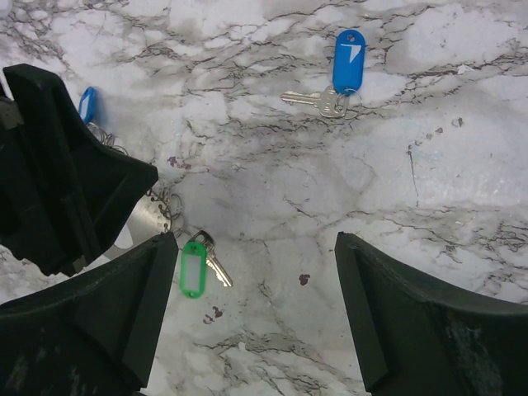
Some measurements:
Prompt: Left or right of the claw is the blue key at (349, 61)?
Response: Right, I think.

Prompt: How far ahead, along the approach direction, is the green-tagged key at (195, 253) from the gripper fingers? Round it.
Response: About 6 centimeters, forward only.

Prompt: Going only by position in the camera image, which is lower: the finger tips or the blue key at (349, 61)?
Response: The finger tips are lower in the camera image.

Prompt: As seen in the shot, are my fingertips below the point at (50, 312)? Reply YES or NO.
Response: NO.

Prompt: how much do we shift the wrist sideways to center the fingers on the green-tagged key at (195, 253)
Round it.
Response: Roughly 5 centimeters left for the green-tagged key at (195, 253).

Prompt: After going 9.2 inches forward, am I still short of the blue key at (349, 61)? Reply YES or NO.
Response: NO

